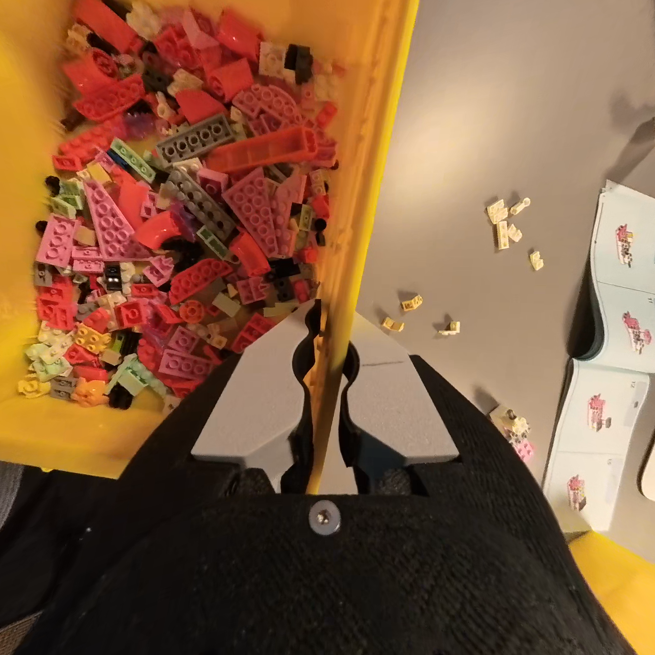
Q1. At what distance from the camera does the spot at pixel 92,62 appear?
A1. About 0.165 m.

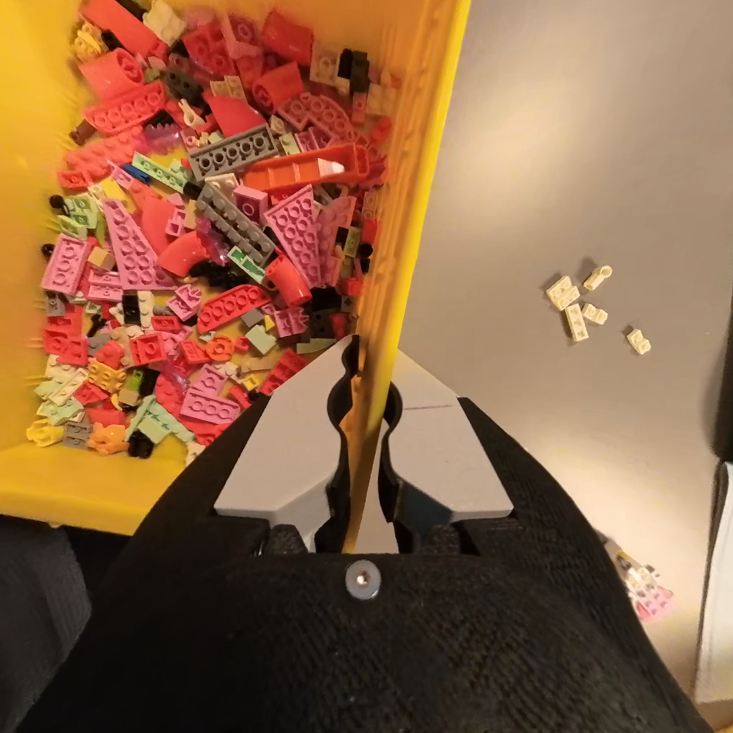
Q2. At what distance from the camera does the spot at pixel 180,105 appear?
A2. About 0.172 m.

